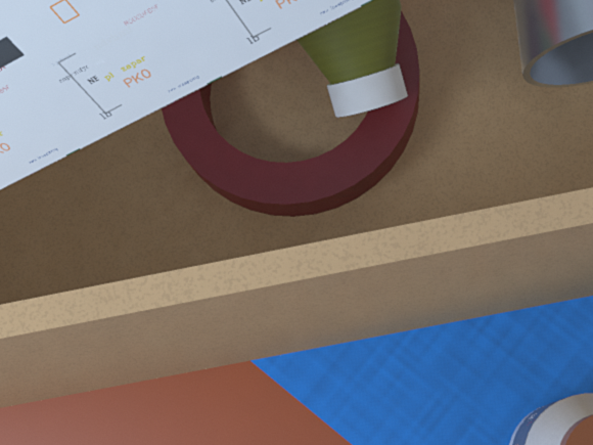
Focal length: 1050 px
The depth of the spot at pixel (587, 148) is 447 mm.
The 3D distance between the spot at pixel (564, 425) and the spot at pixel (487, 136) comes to 154 mm.
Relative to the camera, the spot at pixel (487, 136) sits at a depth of 454 mm.
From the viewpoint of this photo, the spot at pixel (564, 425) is 339 mm away.
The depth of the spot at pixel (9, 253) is 467 mm.
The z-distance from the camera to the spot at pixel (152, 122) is 473 mm.
